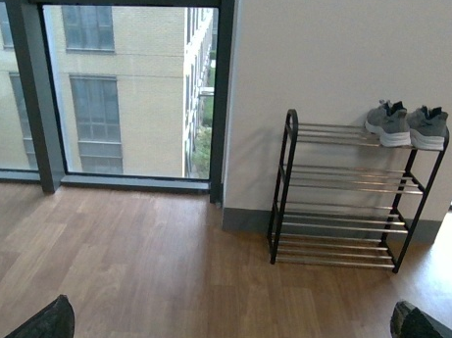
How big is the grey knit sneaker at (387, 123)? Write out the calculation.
Physical size ≈ 13.3 cm
Opposite edges: (387, 101), (387, 146)
Apparent size = 146 - 101 = 45 px
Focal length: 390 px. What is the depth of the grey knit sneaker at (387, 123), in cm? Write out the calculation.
Distance from the camera = focal length * physical size / apparent size = 390 * 13.3 / 45 = 115.3 cm
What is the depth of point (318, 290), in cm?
119.2
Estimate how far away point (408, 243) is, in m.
1.326
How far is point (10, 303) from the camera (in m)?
1.121
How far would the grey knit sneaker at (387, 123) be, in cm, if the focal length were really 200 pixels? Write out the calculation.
Distance from the camera = focal length * physical size / apparent size = 200 * 13.3 / 45 = 59.1 cm
